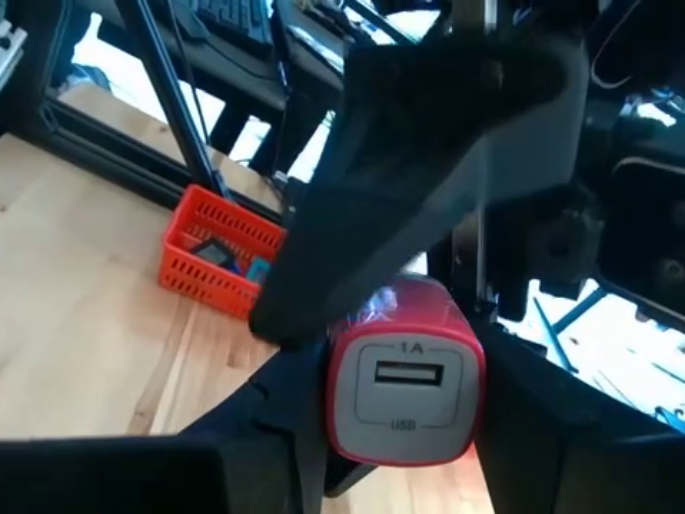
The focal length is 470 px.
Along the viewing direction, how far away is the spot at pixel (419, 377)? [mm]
About 81 mm from the camera.
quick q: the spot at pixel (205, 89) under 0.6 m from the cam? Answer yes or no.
No.
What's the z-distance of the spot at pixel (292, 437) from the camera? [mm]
The camera is 62 mm from the spot at pixel (292, 437).
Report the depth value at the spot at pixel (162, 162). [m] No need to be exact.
Estimated at 0.55 m.
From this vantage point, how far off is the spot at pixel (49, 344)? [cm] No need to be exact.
Approximately 35 cm.
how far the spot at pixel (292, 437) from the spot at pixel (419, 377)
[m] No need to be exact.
Looks like 0.03 m.
